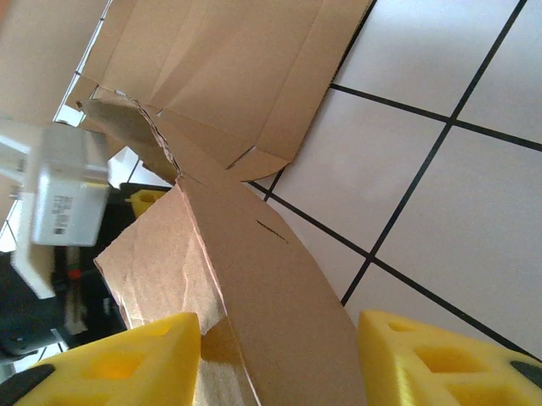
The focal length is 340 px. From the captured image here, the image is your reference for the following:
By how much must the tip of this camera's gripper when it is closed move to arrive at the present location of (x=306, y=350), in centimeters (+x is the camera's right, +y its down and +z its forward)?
(1.1, 1.8, 2.9)

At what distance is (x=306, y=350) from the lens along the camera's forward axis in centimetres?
12.1

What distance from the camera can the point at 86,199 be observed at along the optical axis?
0.142 m

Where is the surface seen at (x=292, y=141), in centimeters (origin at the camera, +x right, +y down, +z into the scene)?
(1.8, -5.3, 27.3)

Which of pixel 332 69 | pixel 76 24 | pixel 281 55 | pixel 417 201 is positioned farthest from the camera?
pixel 76 24

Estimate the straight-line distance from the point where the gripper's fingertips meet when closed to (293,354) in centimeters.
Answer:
2.4

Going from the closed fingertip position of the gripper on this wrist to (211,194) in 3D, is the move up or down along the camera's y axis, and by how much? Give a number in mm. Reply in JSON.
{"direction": "up", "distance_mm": 39}

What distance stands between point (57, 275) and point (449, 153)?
0.234m

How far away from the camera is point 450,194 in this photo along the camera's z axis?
20.0 cm

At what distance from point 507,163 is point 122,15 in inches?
21.80

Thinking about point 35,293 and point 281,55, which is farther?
point 281,55

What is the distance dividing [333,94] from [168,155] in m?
0.176

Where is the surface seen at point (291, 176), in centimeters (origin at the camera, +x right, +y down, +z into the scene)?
(1.7, -2.4, 26.9)

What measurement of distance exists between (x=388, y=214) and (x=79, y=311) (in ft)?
0.618

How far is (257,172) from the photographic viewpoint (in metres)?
0.274

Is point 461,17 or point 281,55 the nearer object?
point 461,17

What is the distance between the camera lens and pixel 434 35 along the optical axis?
0.744 ft

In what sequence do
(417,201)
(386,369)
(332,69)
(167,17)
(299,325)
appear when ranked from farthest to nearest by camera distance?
1. (167,17)
2. (332,69)
3. (417,201)
4. (299,325)
5. (386,369)

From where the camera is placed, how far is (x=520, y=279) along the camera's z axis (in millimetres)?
172

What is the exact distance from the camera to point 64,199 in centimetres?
13.7

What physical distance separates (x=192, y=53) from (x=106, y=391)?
1.278 ft

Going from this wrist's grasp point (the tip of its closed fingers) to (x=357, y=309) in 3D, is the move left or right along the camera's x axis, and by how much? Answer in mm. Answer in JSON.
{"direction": "right", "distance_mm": 54}

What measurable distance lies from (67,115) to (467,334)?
0.633m

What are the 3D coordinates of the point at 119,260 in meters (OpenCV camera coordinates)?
(-0.053, 0.019, 0.118)

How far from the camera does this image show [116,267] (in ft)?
0.387

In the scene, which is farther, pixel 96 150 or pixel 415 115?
pixel 415 115

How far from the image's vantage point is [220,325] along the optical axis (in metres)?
0.093
